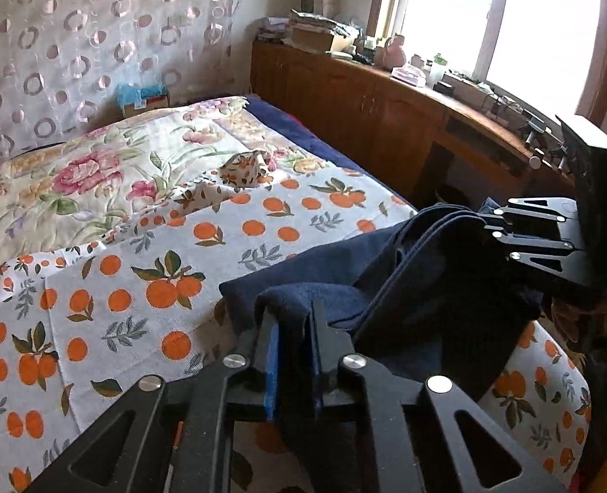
- the bed at pixel (146, 281) or the point at (497, 150) in front: bed at pixel (146, 281)
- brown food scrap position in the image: brown food scrap not visible
